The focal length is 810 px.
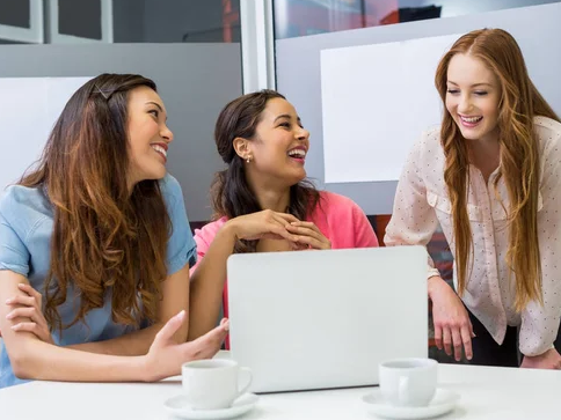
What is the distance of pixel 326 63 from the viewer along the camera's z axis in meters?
3.22

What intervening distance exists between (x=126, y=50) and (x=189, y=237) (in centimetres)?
148

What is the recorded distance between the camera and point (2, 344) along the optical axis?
77.2 inches

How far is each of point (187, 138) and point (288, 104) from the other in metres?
0.74

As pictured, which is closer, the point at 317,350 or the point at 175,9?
the point at 317,350

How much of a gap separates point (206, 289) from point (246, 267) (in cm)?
75

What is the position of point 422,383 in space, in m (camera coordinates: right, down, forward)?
(0.20, 0.25, 1.15)

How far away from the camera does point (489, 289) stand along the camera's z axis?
7.66 ft

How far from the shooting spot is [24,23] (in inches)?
128

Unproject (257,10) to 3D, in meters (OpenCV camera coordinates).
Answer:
(-0.09, -0.83, 3.38)

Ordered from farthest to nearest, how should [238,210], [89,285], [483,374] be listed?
1. [238,210]
2. [89,285]
3. [483,374]

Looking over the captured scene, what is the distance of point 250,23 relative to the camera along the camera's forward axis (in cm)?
338

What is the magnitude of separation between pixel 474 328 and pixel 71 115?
1331 mm

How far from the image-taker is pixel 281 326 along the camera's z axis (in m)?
1.32

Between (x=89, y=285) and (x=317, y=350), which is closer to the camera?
(x=317, y=350)

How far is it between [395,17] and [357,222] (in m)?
0.91

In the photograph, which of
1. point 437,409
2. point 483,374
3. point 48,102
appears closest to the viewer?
point 437,409

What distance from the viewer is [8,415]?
1.26m

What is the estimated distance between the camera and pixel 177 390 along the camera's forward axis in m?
1.42

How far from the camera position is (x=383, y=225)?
311 centimetres

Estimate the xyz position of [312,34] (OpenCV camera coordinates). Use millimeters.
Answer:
(128, -708, 3262)

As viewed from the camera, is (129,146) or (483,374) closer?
(483,374)

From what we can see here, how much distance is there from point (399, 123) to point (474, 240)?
870mm
